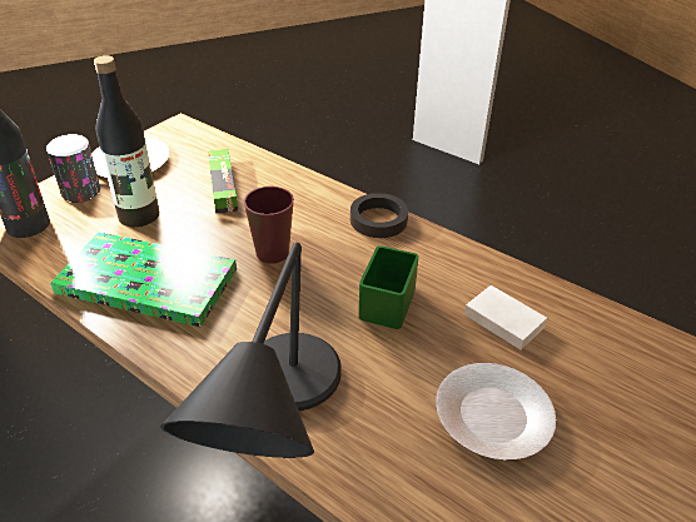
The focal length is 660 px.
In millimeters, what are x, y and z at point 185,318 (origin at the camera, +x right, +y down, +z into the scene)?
(-244, 86, 978)

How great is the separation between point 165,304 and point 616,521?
2.166 ft

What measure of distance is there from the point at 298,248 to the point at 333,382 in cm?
19.2

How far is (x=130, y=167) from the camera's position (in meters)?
1.089

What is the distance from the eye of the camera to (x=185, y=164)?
132.9 centimetres

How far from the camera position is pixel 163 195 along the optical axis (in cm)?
124.3

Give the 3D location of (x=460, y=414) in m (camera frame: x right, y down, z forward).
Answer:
(0.145, 0.200, 0.867)

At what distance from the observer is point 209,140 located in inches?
55.22

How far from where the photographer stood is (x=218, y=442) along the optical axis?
66.8cm

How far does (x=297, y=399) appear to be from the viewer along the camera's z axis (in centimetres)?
86.3

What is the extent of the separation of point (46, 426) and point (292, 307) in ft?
4.171

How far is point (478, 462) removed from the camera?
0.820 metres

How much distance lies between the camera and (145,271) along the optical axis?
1042mm

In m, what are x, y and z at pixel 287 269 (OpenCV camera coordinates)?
(-0.073, 0.010, 0.780)

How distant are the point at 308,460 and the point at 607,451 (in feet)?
1.220

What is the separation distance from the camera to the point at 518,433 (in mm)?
849

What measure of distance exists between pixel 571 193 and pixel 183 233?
198.4 cm
